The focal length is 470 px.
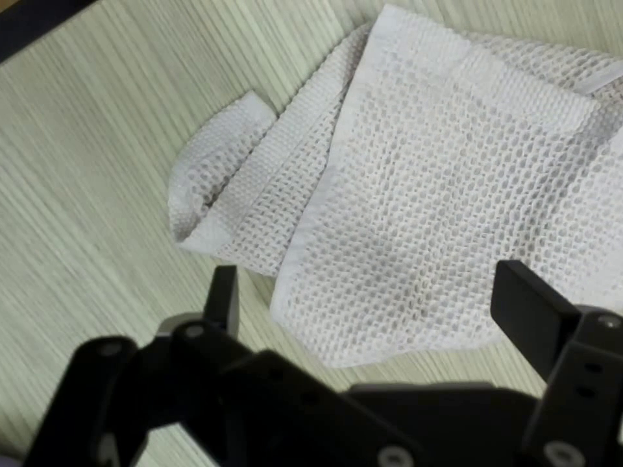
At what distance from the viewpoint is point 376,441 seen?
2.89 inches

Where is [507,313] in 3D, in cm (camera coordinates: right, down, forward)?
(6.1, 2.5, 15.4)

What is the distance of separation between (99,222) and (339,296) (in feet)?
0.441

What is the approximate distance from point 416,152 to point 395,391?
177 millimetres

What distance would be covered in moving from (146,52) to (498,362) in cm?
27.7

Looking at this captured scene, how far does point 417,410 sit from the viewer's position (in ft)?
0.295

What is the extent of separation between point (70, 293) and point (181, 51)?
0.478 ft

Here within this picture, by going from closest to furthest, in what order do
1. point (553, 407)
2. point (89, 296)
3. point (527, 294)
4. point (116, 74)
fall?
point (553, 407)
point (527, 294)
point (116, 74)
point (89, 296)

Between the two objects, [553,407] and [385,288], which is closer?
[553,407]

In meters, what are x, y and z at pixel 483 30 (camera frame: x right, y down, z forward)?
(0.088, -0.105, 0.251)

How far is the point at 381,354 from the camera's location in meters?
0.241

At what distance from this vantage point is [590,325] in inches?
4.48

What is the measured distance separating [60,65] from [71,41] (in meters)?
0.013

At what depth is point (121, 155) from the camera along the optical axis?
0.241m

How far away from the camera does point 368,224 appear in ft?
0.822

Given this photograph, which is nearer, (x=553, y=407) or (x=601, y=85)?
(x=553, y=407)

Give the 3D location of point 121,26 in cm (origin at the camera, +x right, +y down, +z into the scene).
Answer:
(-9.3, -10.1, 22.3)

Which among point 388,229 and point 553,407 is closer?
point 553,407

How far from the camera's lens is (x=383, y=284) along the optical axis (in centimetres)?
24.3

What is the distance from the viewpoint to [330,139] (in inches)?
9.91

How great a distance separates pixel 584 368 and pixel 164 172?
209mm

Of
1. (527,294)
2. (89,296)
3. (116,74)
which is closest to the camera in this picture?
(527,294)

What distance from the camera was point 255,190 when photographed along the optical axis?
24.2 cm
